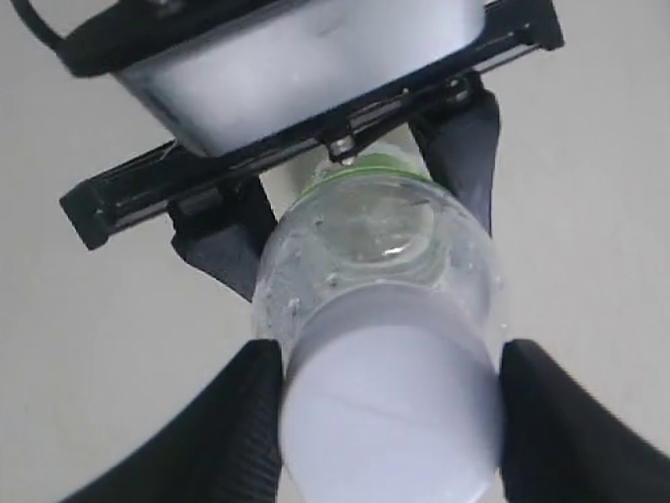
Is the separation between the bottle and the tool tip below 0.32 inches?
No.
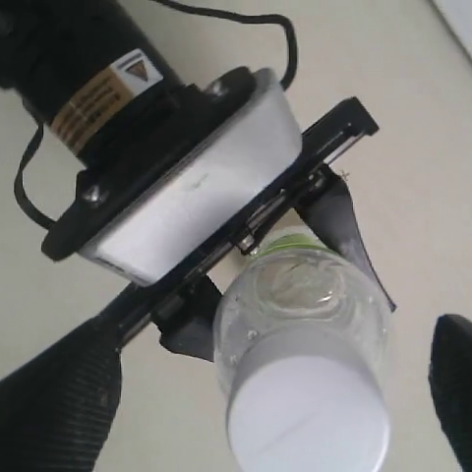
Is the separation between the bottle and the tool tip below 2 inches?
Yes.
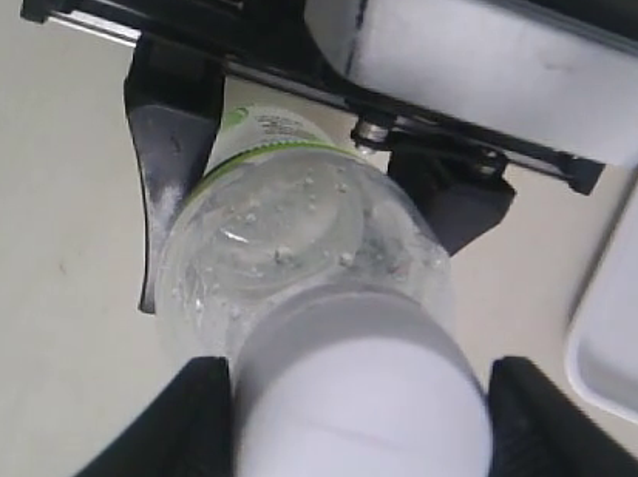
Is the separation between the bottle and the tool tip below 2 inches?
Yes.
